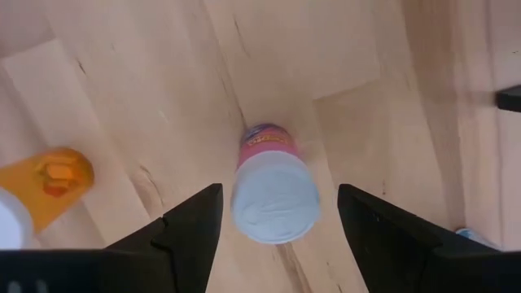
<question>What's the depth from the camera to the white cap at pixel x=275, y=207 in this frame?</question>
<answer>Roughly 11.0cm.</answer>
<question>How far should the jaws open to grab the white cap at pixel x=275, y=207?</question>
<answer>roughly 3.5cm</answer>
